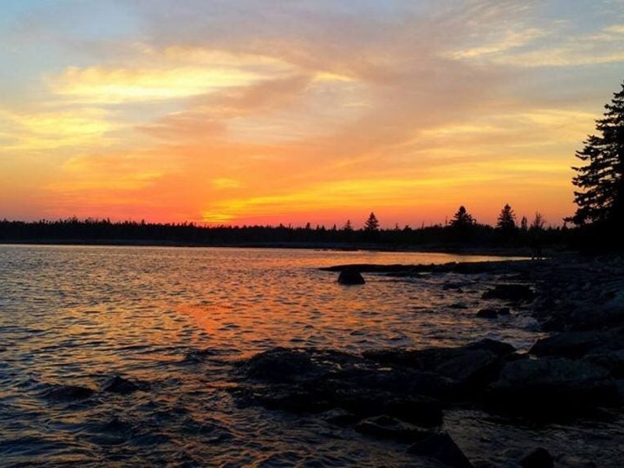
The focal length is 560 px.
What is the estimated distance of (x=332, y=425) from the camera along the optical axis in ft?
36.0

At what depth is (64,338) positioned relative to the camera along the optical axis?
2096 centimetres

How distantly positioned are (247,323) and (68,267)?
55.4 metres

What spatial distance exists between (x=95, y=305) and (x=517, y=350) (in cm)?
2387

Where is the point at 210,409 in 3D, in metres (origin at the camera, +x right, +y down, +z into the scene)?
(-2.22, 3.81, 12.10)

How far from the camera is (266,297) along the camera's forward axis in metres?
37.9

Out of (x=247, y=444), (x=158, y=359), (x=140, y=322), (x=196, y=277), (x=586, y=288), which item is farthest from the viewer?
(x=196, y=277)

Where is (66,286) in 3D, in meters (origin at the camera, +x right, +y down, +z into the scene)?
(-19.78, 4.23, 44.67)

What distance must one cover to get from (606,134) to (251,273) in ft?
146

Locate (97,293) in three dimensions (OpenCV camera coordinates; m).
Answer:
(-15.19, 4.23, 39.24)

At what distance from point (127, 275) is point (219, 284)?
15.1 m

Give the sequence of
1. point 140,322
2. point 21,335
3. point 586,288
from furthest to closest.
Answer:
point 586,288
point 140,322
point 21,335

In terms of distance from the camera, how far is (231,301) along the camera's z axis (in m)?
35.1

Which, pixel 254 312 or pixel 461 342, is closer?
pixel 461 342

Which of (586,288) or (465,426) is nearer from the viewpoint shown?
(465,426)

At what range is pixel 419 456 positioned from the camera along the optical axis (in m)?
9.15

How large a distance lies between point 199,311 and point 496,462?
2296cm

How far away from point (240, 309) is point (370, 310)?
7.17 metres

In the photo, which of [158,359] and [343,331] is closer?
[158,359]

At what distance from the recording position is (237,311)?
30.2m

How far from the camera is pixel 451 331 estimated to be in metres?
23.0

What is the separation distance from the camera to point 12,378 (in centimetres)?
1463

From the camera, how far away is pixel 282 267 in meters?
79.8
